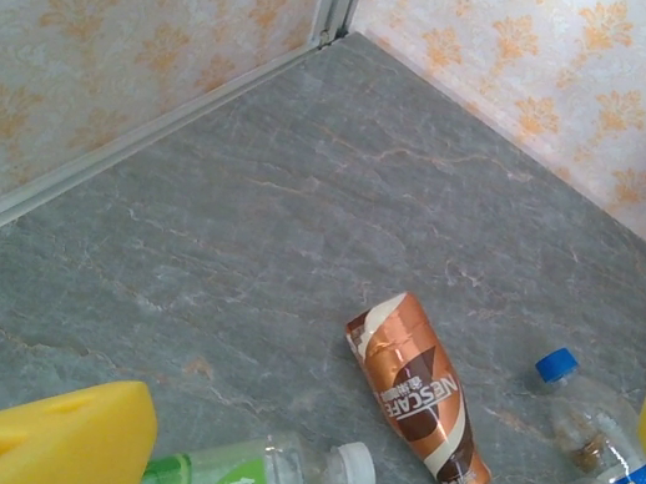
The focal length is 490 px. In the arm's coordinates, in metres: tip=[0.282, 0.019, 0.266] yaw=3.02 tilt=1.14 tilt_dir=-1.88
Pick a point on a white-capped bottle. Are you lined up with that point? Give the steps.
White-capped bottle: at (273, 479)
Spot straight below the gripper: below the picture
Gap right in the picture ≈ 0.008 m
Gap up in the picture ≈ 0.021 m
Picture right, in the arm's axes = (cos(yaw), sin(yaw)) = (cos(3.02), sin(3.02)) = (-0.993, 0.121)
Picture up, in the arm's axes = (-sin(yaw), cos(yaw)) = (-0.121, -0.993)
Move = gap right · picture right + gap up · picture up = 0.008 · (-0.993, 0.121) + 0.021 · (-0.121, -0.993) = (-0.010, -0.020) m
Target = tip + move = (0.282, 0.019) + (-0.010, -0.020) = (0.272, -0.001) m
Length of the move = √((-0.010)² + (-0.020)²) = 0.022 m
Lined up (within 0.02 m)? 0.022 ≥ 0.02, so no
